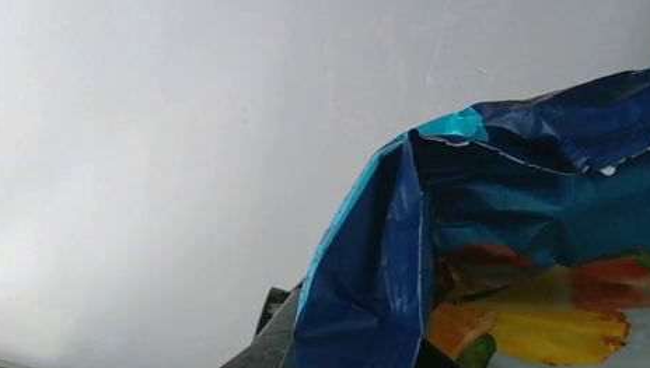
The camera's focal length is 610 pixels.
[request] How much distance separates the camera from the point at 132,3 in m? Format: JSON
[reply] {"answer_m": 0.702}
[request] Camera-wise, the point at 128,293 or the point at 325,343, which is closer? Format: JSON
[reply] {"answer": "point at 325,343"}
[request] Distance to the point at 51,342 exceeds distance to the point at 194,76 by how much in m? Format: JSON
[reply] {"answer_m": 0.134}
[request] distance from camera to the point at 483,94 in m? Format: JSON
[reply] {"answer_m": 0.678}
[request] What distance is the point at 38,227 from the camera at in m? Format: JSON
[reply] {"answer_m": 0.800}
[request] Length of the straight line joining the point at 132,3 and the point at 38,227 in m? Format: JSON
[reply] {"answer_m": 0.320}
